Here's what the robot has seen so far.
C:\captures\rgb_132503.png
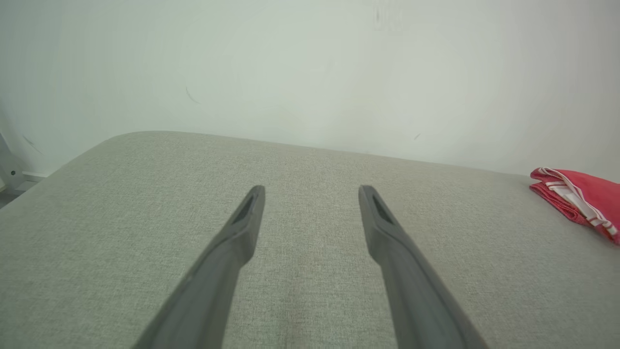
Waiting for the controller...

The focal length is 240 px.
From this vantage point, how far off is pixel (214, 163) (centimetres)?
About 33.5 centimetres.
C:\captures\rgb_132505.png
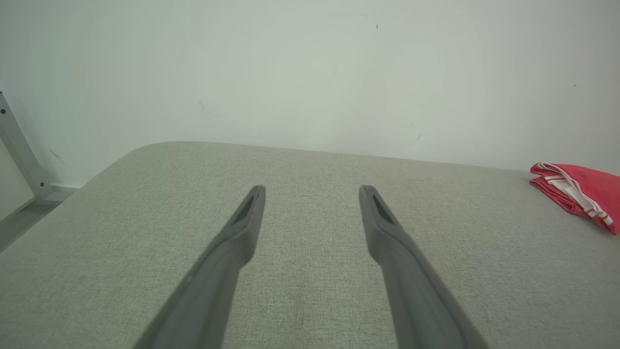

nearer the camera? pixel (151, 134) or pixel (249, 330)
Pixel (249, 330).
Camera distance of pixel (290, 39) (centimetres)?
About 51.5 centimetres.
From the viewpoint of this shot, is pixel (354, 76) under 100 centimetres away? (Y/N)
Y.
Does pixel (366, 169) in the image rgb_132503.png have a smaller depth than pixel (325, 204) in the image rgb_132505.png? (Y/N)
N.
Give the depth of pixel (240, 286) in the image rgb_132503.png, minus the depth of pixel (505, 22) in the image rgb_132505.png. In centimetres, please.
-31.1 centimetres.
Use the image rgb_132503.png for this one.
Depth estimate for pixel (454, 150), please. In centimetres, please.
About 63.5 centimetres.
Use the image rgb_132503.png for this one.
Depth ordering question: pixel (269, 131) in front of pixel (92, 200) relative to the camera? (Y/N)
N.
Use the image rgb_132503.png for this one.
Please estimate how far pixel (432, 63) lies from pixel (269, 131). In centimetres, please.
About 41.0 centimetres.
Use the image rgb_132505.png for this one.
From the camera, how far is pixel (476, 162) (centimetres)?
About 67.5 centimetres.
